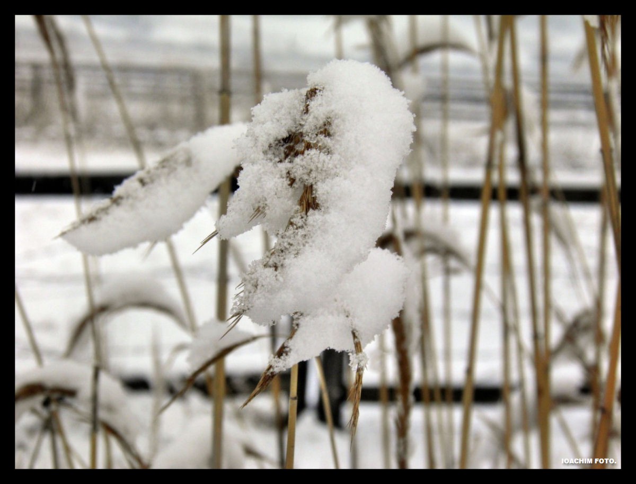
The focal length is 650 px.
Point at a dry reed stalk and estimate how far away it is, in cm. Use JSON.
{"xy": [481, 241], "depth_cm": 48.4}
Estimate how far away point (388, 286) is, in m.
0.350
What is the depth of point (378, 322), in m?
0.343
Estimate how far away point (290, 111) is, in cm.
33.1
